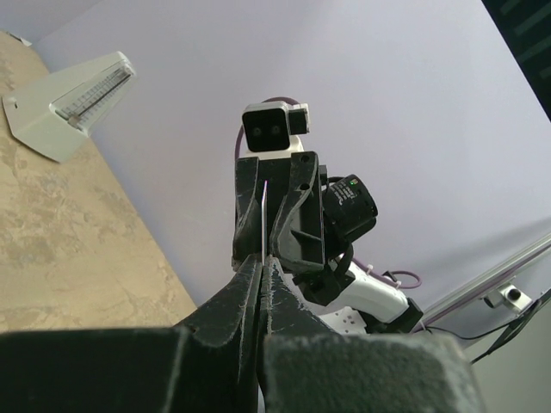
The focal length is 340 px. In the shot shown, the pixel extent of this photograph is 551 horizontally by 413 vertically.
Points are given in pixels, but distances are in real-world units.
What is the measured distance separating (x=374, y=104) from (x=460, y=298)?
19.20 inches

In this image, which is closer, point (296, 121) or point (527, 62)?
point (296, 121)

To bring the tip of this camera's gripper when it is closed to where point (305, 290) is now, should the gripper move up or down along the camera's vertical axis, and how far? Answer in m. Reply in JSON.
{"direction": "down", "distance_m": 0.072}

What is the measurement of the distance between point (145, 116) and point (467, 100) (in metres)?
0.742

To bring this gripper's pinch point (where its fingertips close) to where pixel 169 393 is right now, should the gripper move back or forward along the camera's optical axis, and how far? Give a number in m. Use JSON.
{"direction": "back", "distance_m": 0.116}

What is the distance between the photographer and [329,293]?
0.397 m

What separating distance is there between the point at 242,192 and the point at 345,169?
542mm

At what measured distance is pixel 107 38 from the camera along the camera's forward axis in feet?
2.524

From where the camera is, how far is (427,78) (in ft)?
2.491

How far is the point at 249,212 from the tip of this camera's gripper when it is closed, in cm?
9.4

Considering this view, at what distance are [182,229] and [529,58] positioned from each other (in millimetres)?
1939

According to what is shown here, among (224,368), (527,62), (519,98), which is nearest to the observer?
(224,368)

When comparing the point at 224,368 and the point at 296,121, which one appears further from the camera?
the point at 296,121

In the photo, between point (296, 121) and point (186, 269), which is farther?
point (186, 269)

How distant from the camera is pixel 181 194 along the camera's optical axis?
77.9 cm

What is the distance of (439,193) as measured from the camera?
2.530 feet

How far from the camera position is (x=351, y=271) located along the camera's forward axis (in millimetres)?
446

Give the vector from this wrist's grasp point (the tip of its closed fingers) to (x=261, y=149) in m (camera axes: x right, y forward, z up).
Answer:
(-0.011, 0.172, 0.082)

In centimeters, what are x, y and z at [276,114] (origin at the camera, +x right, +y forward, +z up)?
(-0.4, 30.2, 8.6)

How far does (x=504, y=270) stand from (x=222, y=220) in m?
0.651

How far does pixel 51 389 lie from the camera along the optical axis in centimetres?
2.9

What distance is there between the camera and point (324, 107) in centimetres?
76.8

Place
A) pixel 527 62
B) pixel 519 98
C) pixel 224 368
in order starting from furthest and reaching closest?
pixel 527 62
pixel 519 98
pixel 224 368

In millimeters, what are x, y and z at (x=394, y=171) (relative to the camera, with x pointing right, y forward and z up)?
(262, 772, 87)

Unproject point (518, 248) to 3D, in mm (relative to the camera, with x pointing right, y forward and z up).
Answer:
(552, 770, -90)

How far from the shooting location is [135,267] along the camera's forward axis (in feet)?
2.028

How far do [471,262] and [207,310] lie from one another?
2.748ft
